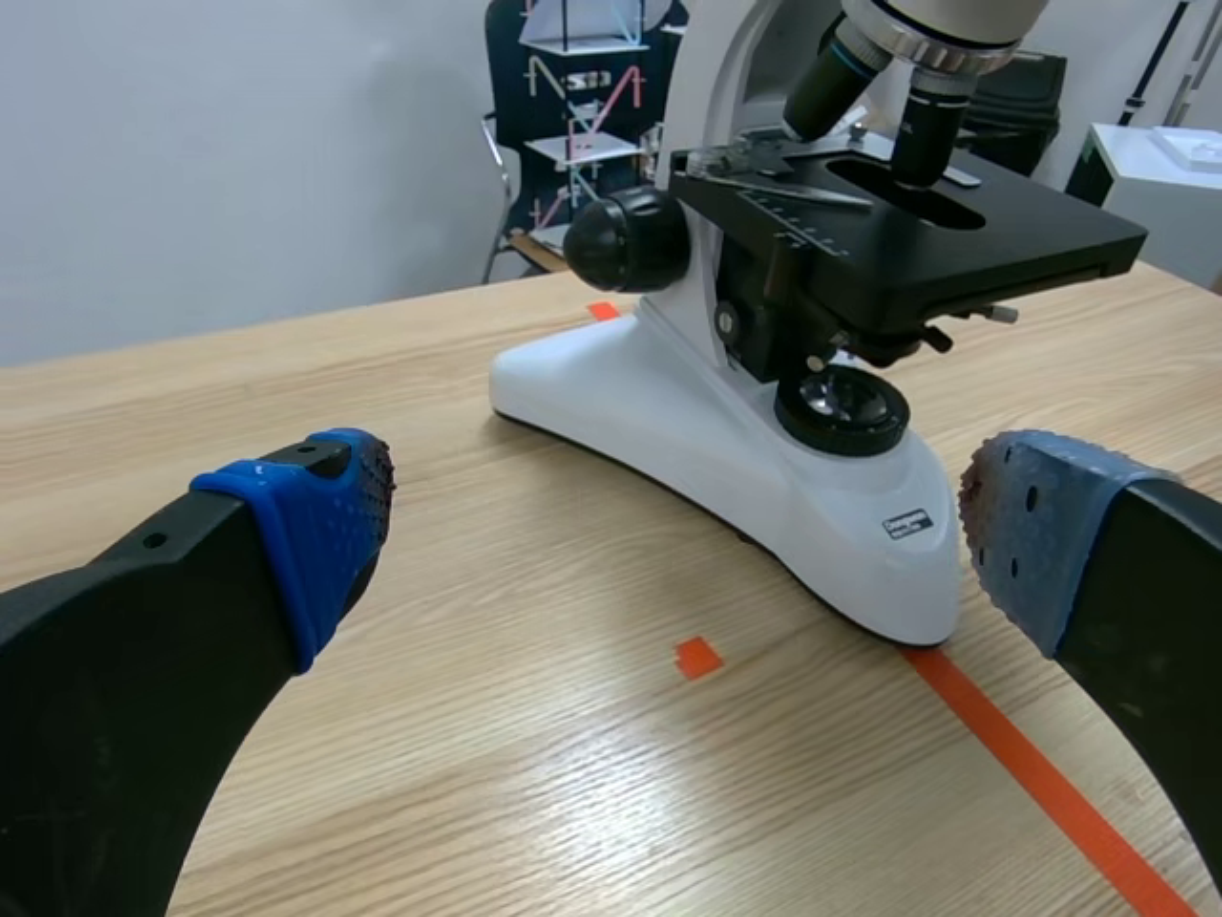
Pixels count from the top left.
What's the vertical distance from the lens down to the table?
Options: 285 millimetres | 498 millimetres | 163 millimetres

285 millimetres

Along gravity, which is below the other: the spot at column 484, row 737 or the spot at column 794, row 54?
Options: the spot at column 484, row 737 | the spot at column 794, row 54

the spot at column 484, row 737

